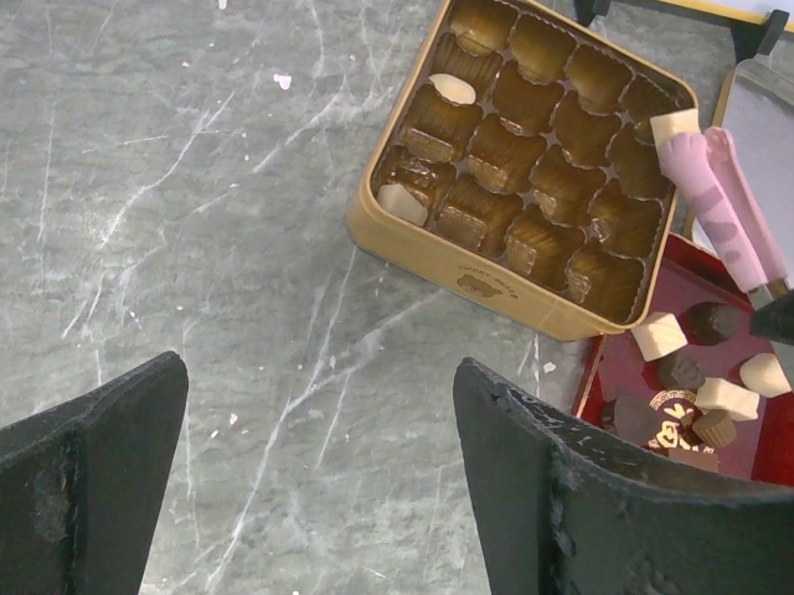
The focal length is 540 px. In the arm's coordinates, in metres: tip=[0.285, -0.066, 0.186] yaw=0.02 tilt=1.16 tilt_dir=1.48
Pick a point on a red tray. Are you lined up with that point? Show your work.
Red tray: at (767, 458)
Going straight down, the gripper lands at: (259, 403)
Error right in the image ~ 0.350 m
Error up in the image ~ -0.031 m
Image right, in the arm's axes = (cos(yaw), sin(yaw)) = (cos(0.02), sin(0.02)) = (1.000, 0.020)
Image up, in the arm's axes = (-sin(yaw), cos(yaw)) = (-0.020, 1.000)
Move = error right * image right + error up * image up = 0.350 * (1.000, 0.020) + (-0.031) * (-0.020, 1.000) = (0.351, -0.024) m
Goal = tip + move = (0.285, -0.066) + (0.351, -0.024) = (0.636, -0.090) m
Distance to move = sqrt(0.351**2 + (-0.024)**2) = 0.352 m
Lined up (within 0.02 m)? 0.352 >= 0.02, so no
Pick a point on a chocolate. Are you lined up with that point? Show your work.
Chocolate: at (679, 371)
Going straight down, the gripper lands at: (259, 403)
Error right in the image ~ 0.271 m
Error up in the image ~ 0.025 m
Image right, in the arm's axes = (cos(yaw), sin(yaw)) = (cos(0.02), sin(0.02)) = (1.000, 0.020)
Image up, in the arm's axes = (-sin(yaw), cos(yaw)) = (-0.020, 1.000)
Move = error right * image right + error up * image up = 0.271 * (1.000, 0.020) + 0.025 * (-0.020, 1.000) = (0.271, 0.030) m
Goal = tip + move = (0.285, -0.066) + (0.271, 0.030) = (0.556, -0.036) m
Distance to move = sqrt(0.271**2 + 0.030**2) = 0.273 m
Lined up (within 0.02 m)? 0.273 >= 0.02, so no
